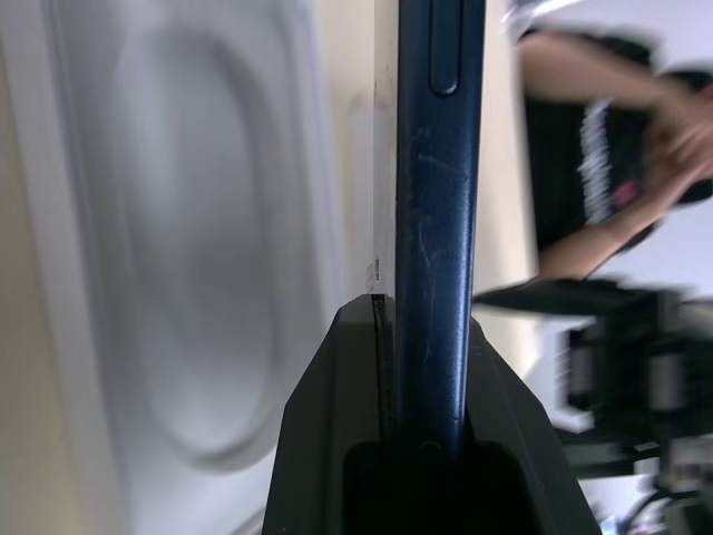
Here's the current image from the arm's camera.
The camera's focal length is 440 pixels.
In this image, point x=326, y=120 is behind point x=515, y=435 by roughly 10.8 centimetres.
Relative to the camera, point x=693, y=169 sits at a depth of 80.6 centimetres.
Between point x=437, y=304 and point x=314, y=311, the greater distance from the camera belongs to point x=314, y=311.
